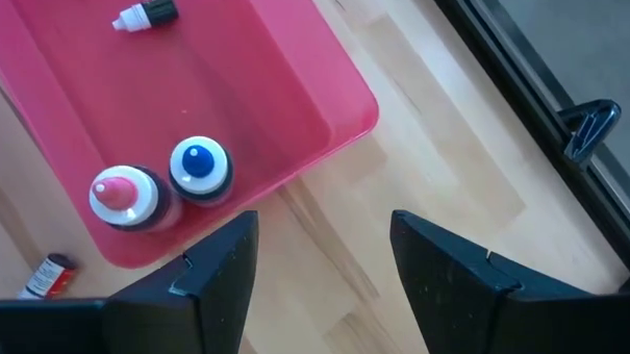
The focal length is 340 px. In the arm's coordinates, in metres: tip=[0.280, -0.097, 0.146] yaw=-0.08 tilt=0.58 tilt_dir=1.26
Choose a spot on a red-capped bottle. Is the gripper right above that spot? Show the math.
Red-capped bottle: pixel (123, 197)
Going straight down, the gripper lands at: (283, 237)
Offset right in the picture ≈ -0.081 m
Offset up in the picture ≈ 0.015 m
Picture right, in the arm's axes = (cos(yaw), sin(yaw)) = (cos(-0.08), sin(-0.08)) = (0.997, -0.080)
Picture up, in the arm's axes = (-sin(yaw), cos(yaw)) = (0.080, 0.997)
Move = offset right × picture right + offset up × picture up = -0.081 × (0.997, -0.080) + 0.015 × (0.080, 0.997) = (-0.080, 0.021) m
Goal = tip + move = (0.280, -0.097) + (-0.080, 0.021) = (0.200, -0.076) m
Length of the move = √((-0.080)² + 0.021²) = 0.083 m
Lined up (within 0.02 m)? 0.083 ≥ 0.02, so no
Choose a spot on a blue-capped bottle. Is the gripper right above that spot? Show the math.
Blue-capped bottle: pixel (200, 165)
Going straight down, the gripper lands at: (283, 237)
Offset right in the picture ≈ -0.051 m
Offset up in the picture ≈ 0.031 m
Picture right, in the arm's axes = (cos(yaw), sin(yaw)) = (cos(-0.08), sin(-0.08)) = (0.997, -0.080)
Picture up, in the arm's axes = (-sin(yaw), cos(yaw)) = (0.080, 0.997)
Move = offset right × picture right + offset up × picture up = -0.051 × (0.997, -0.080) + 0.031 × (0.080, 0.997) = (-0.048, 0.035) m
Goal = tip + move = (0.280, -0.097) + (-0.048, 0.035) = (0.232, -0.062) m
Length of the move = √((-0.048)² + 0.035²) = 0.059 m
Lined up (within 0.02 m)? 0.059 ≥ 0.02, so no
